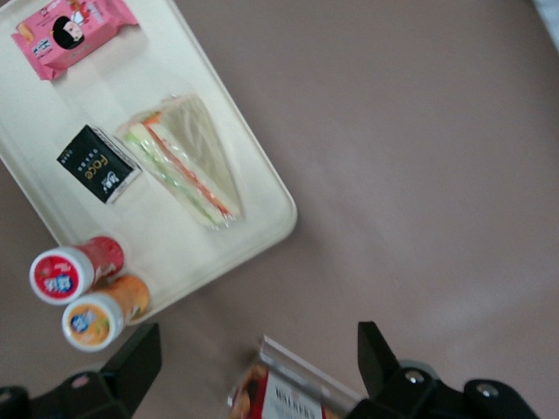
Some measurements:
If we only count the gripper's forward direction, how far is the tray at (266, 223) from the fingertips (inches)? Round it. 9 in.
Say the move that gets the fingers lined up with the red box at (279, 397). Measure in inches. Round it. 0 in right, then 7 in down.
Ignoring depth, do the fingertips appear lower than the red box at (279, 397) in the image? No.
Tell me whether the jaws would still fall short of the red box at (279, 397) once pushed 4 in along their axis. Yes.
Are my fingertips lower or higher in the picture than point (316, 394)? Higher.
